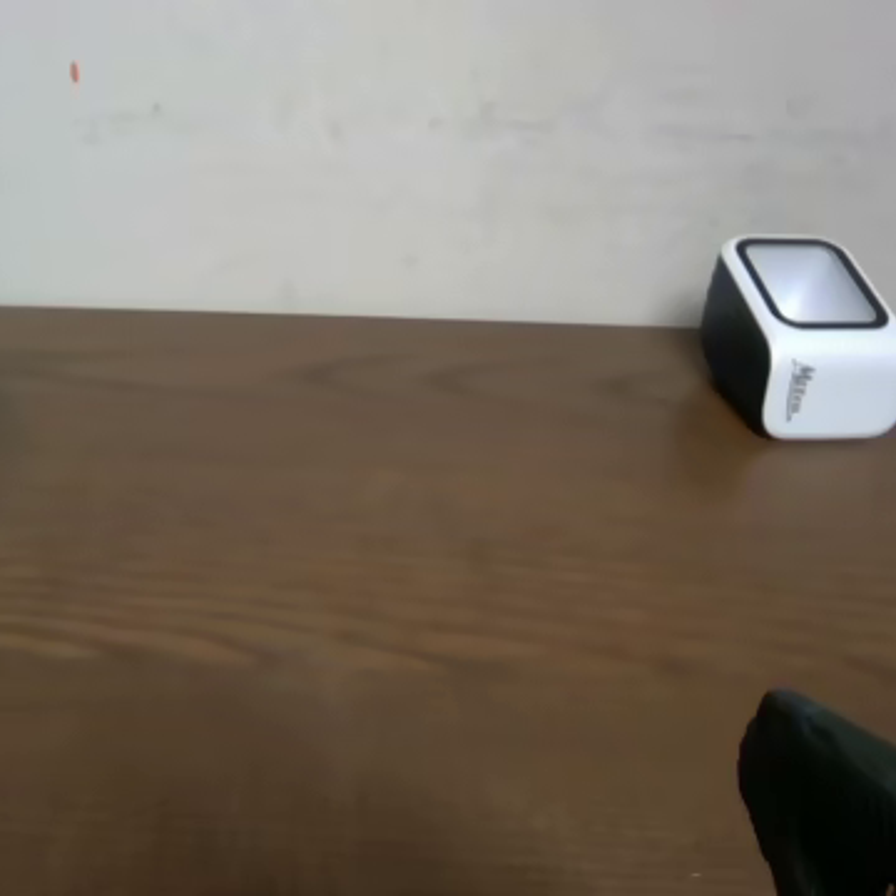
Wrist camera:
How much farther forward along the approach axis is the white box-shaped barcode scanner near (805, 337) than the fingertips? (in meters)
0.354 meters along the approach axis.
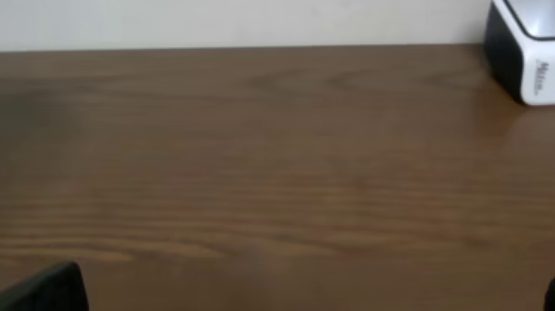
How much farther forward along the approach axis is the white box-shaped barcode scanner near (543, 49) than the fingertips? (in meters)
0.364 meters along the approach axis.
